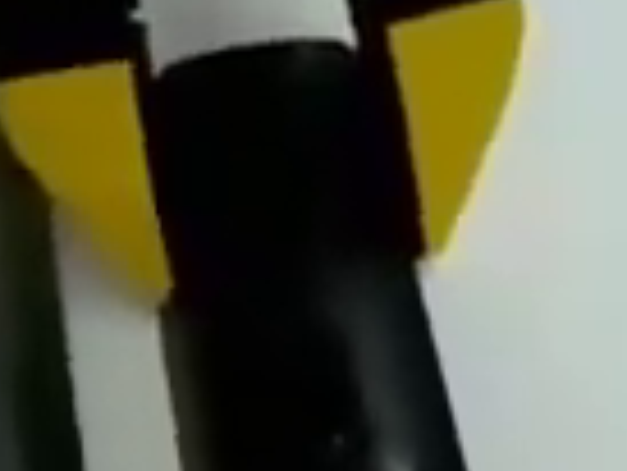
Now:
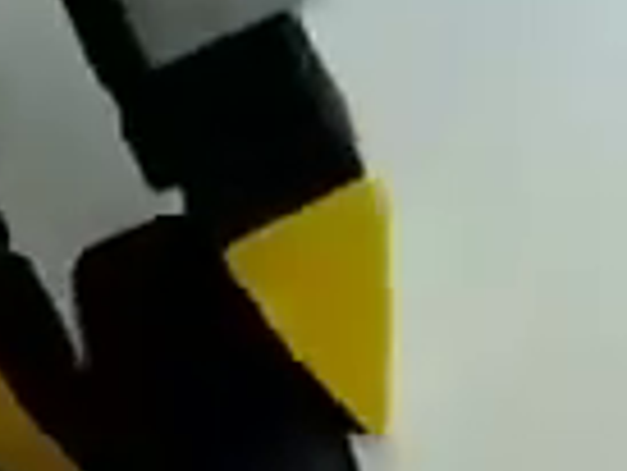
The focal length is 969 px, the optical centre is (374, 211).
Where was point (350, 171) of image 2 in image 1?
out of view
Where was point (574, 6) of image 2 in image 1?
out of view
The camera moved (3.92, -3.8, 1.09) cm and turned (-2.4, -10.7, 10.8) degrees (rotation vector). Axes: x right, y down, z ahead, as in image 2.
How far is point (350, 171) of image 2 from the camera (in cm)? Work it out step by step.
Same point in image 1: out of view, so can't triangulate
Estimated depth ≈ 11.7 cm
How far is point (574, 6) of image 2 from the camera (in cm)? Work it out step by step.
Same point in image 1: out of view, so can't triangulate
Estimated depth ≈ 18.3 cm
